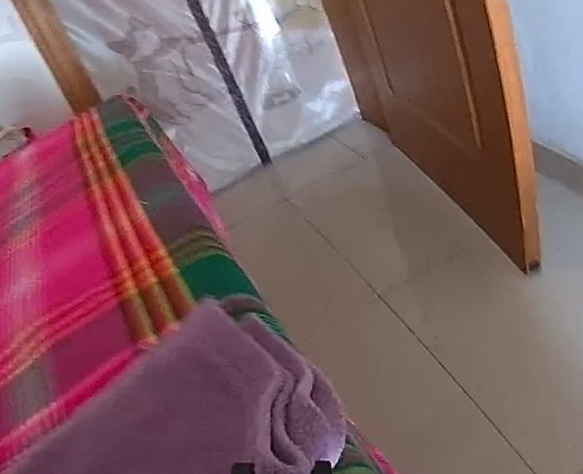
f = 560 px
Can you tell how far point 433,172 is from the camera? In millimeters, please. 1509 millimeters
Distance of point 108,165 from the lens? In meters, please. 0.407 meters
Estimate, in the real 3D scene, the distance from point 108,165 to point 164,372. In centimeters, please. 27.4 centimeters
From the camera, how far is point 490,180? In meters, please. 1.158 meters
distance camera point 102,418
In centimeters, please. 16.8 centimeters
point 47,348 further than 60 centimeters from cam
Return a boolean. False
